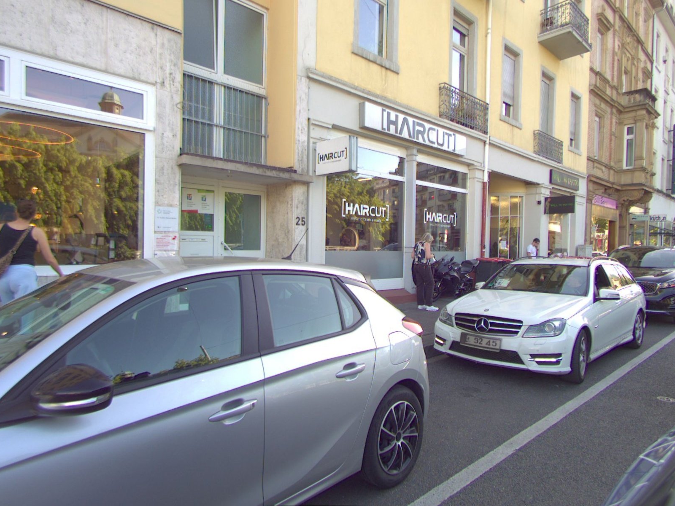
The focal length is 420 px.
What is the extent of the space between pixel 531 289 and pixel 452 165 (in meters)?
6.46

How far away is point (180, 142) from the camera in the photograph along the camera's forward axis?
614 centimetres

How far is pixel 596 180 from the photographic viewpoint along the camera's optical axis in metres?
19.2

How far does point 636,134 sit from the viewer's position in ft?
71.2

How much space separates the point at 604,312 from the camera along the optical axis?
5.57m

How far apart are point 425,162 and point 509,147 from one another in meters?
4.41

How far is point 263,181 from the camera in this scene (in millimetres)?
8023

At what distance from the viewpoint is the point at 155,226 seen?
593 cm

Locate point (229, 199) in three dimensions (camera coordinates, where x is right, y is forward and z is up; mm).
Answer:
(-2478, 9422, 1170)

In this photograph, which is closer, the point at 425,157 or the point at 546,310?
the point at 546,310

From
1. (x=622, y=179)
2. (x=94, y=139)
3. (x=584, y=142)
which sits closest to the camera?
(x=94, y=139)

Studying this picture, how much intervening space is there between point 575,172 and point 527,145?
4.59 meters

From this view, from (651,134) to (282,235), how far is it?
76.4 feet

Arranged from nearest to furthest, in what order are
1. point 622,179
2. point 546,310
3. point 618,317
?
point 546,310
point 618,317
point 622,179

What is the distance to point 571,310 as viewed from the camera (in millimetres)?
5041

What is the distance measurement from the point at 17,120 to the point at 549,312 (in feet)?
23.9

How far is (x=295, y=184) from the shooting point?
7665mm

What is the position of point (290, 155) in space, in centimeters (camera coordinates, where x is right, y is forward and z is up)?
(-88, 769, 173)

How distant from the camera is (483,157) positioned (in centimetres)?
1239

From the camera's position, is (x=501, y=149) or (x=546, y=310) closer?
(x=546, y=310)

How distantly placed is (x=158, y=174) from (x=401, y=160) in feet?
20.3

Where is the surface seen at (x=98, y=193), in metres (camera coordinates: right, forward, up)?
(-4.94, 8.39, 1.18)

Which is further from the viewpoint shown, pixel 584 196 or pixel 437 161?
pixel 584 196
